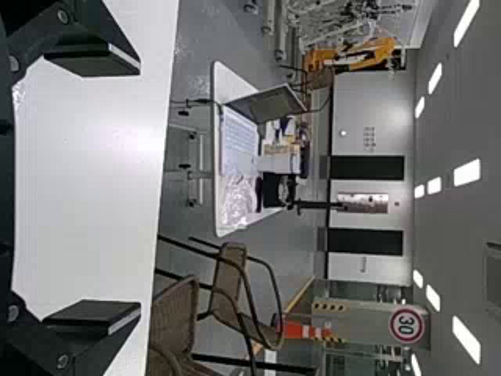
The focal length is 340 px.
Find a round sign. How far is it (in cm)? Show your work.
Pixel: (406, 323)
Endpoints: (394, 313), (418, 337)
Span in pixels = sqrt((418 - 394)^2 + (337 - 313)^2) = 34 px
True span ≈ 45.2 cm
Distance = focal length * true span / span in pixels = 340 * 45.2 / 34 = 452.0 cm
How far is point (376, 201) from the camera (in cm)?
1020.9
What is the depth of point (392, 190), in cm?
1014.9
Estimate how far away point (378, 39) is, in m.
5.954
